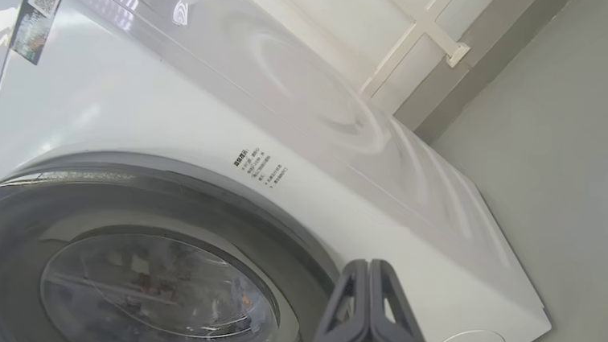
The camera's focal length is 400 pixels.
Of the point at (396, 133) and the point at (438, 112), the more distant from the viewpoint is the point at (438, 112).
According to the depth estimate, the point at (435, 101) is 1.068 meters from the camera.
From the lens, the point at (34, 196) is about 0.397 meters away.
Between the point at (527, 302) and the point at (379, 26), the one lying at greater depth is the point at (379, 26).
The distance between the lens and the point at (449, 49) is 1.058 meters.
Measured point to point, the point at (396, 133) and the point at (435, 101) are 0.467 meters apart.
